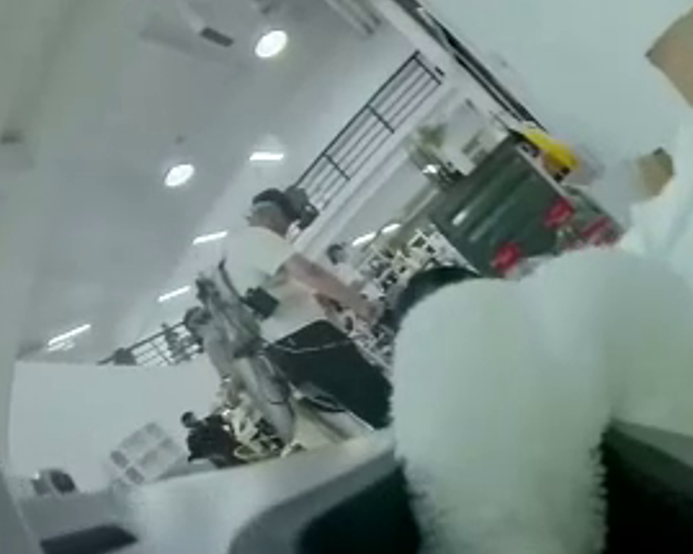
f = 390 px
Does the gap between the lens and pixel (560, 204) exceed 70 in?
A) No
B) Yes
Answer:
A) No
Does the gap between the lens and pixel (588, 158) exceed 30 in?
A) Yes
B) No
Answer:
A) Yes
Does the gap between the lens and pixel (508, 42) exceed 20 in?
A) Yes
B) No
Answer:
A) Yes
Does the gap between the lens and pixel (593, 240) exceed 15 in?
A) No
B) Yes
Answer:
B) Yes
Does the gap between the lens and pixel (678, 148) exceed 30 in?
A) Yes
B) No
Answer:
B) No
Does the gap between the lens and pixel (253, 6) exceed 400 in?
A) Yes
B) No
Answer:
B) No
